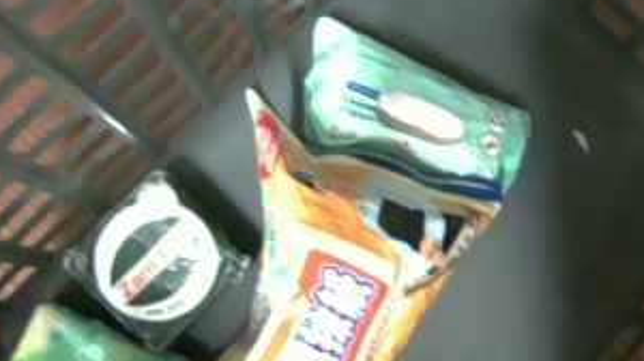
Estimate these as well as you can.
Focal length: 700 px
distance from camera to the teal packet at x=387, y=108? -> approximately 13.3 in
